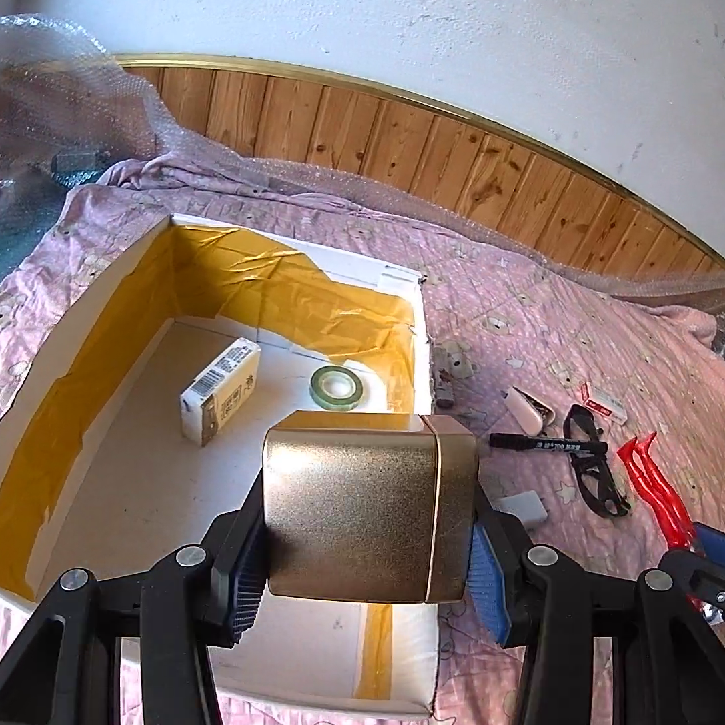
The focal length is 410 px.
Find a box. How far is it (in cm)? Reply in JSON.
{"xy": [60, 489], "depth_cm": 21.0}
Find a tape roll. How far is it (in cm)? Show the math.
Position in the image: (334, 386)
Opposite edges: (309, 387), (363, 387)
Size in the image = 363 − 309 = 54 px
Physical size ≈ 4.8 cm
Distance from the camera = focal length × physical size / size in the image = 410 × 4.8 / 54 = 36.4 cm
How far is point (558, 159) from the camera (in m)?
0.598
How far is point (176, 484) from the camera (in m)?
0.266
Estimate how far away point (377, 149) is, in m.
0.602
